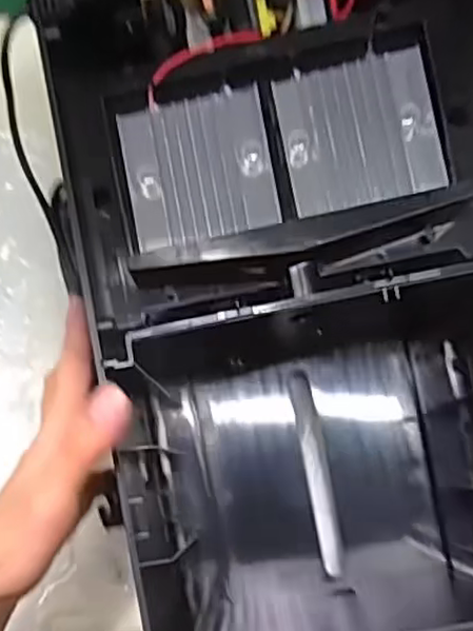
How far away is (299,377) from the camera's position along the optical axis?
41.9 cm

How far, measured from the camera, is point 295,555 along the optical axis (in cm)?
39.0

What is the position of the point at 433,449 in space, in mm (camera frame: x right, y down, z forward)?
(115, 81, 403)

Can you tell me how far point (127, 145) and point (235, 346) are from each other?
0.14m

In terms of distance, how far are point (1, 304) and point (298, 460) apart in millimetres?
211

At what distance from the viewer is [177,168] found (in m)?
0.33

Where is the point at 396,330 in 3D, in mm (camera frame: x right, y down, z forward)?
(93, 12, 413)

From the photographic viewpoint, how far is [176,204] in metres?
0.33

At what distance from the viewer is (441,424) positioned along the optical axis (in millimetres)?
404

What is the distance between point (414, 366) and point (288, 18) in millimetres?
198

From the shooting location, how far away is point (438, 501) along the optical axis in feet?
1.30

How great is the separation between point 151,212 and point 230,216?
36mm

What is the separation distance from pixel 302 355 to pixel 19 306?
181 mm

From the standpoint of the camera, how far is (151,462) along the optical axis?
15.29 inches

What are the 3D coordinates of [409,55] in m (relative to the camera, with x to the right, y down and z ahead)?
(0.075, -0.111, 0.341)

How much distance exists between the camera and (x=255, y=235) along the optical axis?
0.32 metres

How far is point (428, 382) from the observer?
0.41 metres

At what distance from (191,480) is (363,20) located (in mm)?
251
